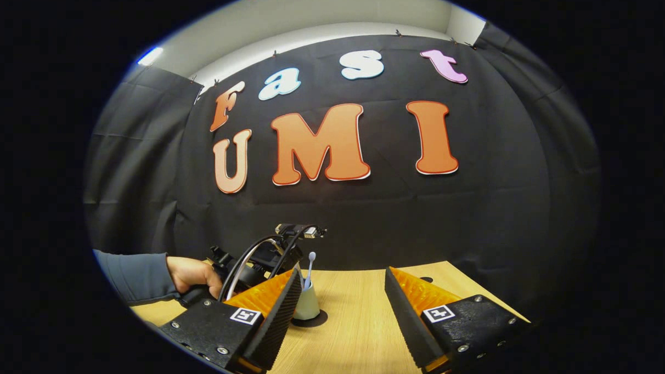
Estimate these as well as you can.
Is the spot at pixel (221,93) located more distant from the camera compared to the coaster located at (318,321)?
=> Yep
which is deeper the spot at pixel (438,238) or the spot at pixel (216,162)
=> The spot at pixel (216,162)
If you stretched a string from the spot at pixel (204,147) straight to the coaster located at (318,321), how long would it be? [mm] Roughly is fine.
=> 1049 millimeters
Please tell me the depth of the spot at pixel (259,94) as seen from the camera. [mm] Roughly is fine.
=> 695 millimeters
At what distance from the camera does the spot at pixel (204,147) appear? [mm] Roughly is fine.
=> 785 millimeters
